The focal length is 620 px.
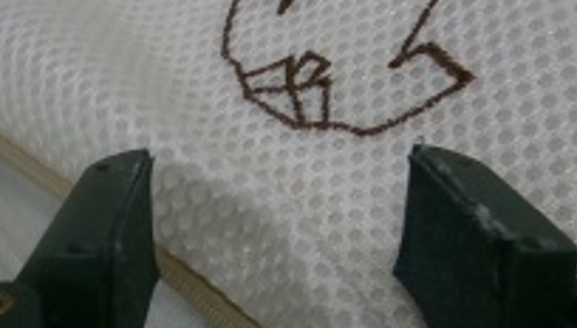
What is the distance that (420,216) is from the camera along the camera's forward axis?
8.9 cm

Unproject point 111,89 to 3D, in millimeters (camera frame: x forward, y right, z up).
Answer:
(119, -35, 15)

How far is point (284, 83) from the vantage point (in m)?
0.14

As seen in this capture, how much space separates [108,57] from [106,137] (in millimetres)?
35

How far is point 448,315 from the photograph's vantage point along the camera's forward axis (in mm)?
82

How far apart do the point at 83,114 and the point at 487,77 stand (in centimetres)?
7.8

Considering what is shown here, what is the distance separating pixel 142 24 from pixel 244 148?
6.0 cm

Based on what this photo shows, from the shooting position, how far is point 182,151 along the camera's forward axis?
107mm

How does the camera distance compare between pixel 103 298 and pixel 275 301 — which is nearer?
pixel 103 298

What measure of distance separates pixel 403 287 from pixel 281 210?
22mm

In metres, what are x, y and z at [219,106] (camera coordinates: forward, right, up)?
(0.129, -0.015, 0.012)

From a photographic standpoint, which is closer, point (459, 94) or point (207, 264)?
point (207, 264)

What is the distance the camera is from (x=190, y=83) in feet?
0.45

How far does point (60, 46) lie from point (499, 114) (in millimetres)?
97

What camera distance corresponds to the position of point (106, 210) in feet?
0.25

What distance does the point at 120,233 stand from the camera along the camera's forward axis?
73mm

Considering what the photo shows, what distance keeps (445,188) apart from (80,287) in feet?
0.16

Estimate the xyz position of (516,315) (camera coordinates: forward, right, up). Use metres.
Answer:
(0.072, 0.026, -0.018)

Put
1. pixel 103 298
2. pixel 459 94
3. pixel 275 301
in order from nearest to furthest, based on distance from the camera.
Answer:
pixel 103 298 → pixel 275 301 → pixel 459 94

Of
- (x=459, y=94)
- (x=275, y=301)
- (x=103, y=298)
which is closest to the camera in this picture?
(x=103, y=298)

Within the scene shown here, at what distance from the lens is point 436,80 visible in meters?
0.13

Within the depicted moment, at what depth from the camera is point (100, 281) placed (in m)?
0.07

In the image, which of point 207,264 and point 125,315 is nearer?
point 125,315
